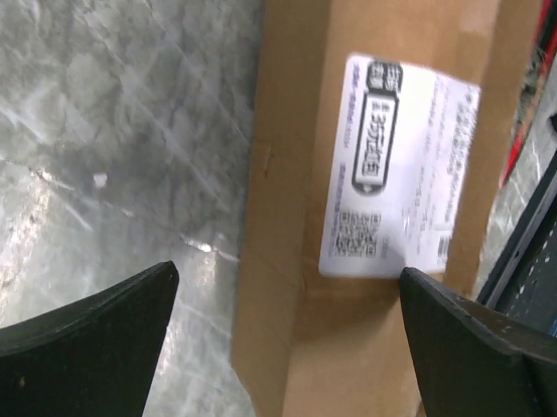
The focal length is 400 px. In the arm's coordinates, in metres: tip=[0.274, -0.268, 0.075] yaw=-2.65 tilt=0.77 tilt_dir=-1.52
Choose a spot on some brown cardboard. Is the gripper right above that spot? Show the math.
Brown cardboard: pixel (321, 356)
Where the gripper would land: (286, 273)
Offset right in the image ≈ 0.011 m
Offset up in the image ≈ -0.031 m
Image right, in the arm's axes = (cos(yaw), sin(yaw)) = (cos(-2.65), sin(-2.65)) = (-0.882, -0.472)
Image up, in the arm's axes = (-sin(yaw), cos(yaw)) = (0.472, -0.882)
Move = offset right × image right + offset up × image up = 0.011 × (-0.882, -0.472) + (-0.031) × (0.472, -0.882) = (-0.024, 0.022) m
Goal = tip + move = (0.274, -0.268) + (-0.024, 0.022) = (0.250, -0.246) m
Length of the move = √((-0.024)² + 0.022²) = 0.033 m
Lined up (within 0.02 m)? 0.033 ≥ 0.02, so no
